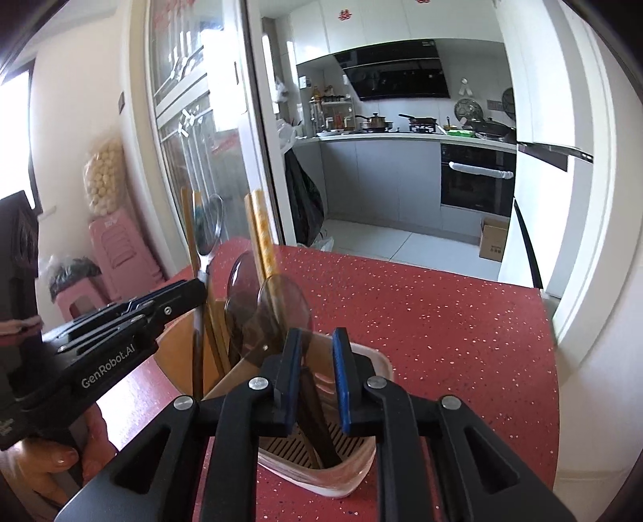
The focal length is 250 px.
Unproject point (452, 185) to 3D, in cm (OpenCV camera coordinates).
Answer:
(96.3, -62.4, 146.2)

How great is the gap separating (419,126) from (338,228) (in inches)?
44.04

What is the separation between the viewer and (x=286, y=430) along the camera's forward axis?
6.5cm

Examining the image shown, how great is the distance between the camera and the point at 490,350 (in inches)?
9.71

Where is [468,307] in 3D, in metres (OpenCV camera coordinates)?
(0.233, 0.050, 0.322)

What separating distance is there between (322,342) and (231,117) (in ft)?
2.021

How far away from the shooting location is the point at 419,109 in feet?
5.451

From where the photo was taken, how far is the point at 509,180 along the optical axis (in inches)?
46.18

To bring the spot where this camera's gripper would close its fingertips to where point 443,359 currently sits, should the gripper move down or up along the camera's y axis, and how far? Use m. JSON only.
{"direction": "down", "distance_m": 0.066}

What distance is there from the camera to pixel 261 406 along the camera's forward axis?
2.86 inches

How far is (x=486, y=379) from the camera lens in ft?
0.706

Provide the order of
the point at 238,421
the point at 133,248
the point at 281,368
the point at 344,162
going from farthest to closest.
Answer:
the point at 344,162 → the point at 133,248 → the point at 281,368 → the point at 238,421

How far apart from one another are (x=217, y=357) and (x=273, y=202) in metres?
0.473

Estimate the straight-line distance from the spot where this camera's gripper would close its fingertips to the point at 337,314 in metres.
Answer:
0.233

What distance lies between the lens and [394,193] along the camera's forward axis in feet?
5.862

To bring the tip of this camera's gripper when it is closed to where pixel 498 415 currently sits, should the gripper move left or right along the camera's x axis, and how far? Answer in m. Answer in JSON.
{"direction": "right", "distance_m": 0.189}

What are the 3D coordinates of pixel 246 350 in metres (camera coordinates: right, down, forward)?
(-0.046, 0.051, 0.157)

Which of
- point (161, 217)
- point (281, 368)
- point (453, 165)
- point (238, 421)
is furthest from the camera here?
point (453, 165)

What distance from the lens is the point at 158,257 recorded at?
130.8cm

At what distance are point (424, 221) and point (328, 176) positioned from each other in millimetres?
917

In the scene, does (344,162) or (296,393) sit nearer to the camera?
(296,393)

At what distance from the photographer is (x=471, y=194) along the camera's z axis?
140.4 cm

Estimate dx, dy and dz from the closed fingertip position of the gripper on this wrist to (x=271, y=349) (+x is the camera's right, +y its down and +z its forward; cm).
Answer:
(-2.9, 1.1, 2.2)

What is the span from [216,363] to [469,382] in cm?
25.9

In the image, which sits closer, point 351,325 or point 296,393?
point 296,393

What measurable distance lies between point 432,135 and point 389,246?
0.871 m

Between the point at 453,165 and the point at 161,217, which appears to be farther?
the point at 453,165
